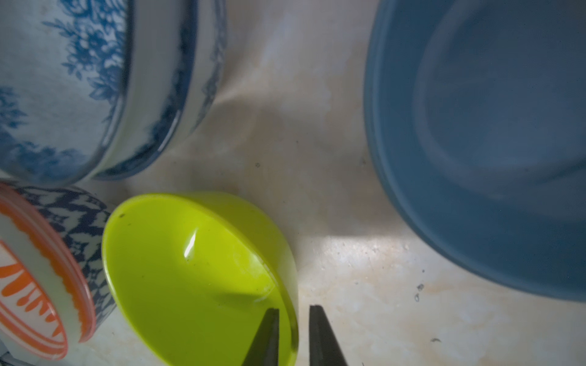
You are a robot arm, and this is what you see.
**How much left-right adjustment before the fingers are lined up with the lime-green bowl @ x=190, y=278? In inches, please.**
Should be 2.8 inches to the left.

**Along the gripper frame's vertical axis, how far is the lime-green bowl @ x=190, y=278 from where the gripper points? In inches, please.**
You'd move 1.2 inches down.

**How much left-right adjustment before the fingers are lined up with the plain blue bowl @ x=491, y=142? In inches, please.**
Should be 3.1 inches to the right.

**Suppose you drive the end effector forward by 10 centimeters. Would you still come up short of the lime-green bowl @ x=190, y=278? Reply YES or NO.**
NO

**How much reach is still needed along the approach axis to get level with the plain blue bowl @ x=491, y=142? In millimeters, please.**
The plain blue bowl @ x=491, y=142 is 19 millimeters ahead.

